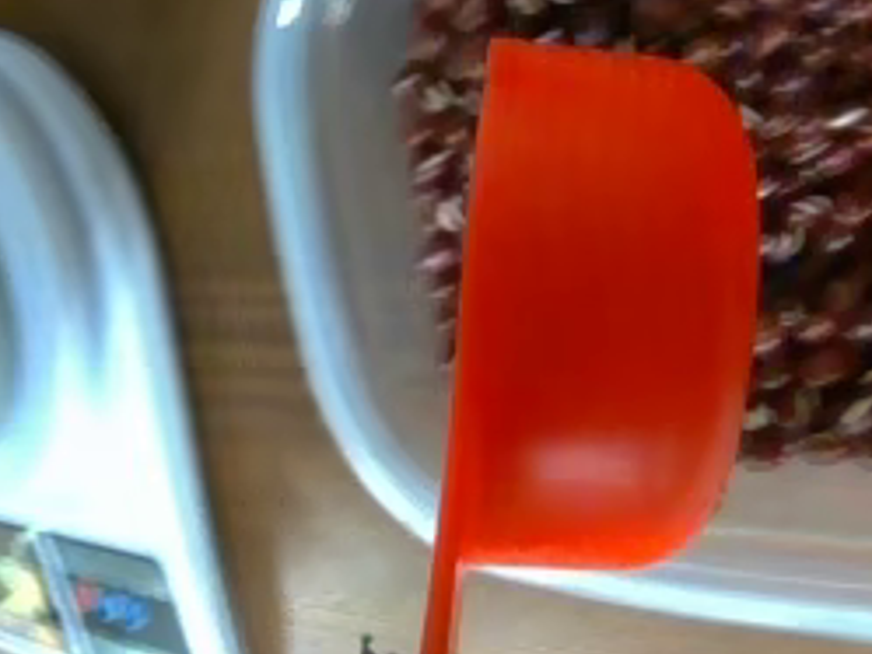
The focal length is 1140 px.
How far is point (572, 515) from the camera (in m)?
0.100
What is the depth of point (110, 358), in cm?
32.6
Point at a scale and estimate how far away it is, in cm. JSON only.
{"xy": [78, 519], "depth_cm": 36.5}
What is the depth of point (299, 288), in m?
0.195
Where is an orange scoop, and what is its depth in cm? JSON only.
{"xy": [607, 327], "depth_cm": 9.7}
